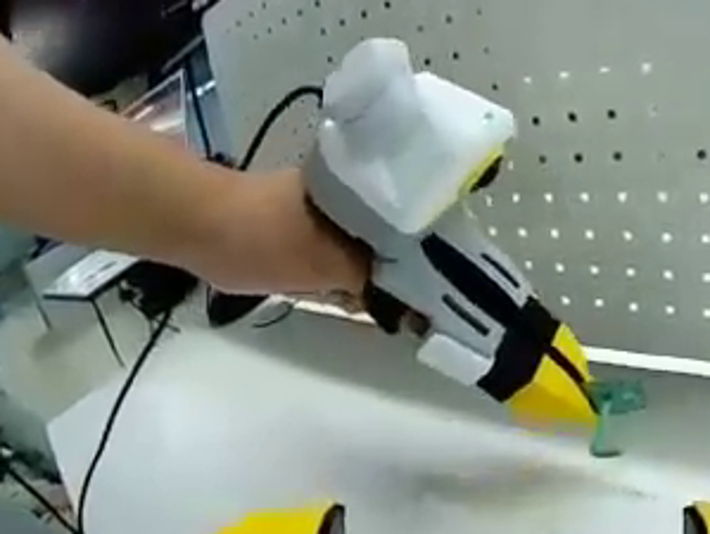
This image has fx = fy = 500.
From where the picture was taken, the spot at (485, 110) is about 0.20 meters away.
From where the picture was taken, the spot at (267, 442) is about 0.38 meters away.
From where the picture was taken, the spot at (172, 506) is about 0.34 meters away.
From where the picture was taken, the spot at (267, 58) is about 0.46 meters away.
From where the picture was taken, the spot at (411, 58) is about 0.34 meters away.
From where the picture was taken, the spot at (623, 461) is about 0.24 meters away.
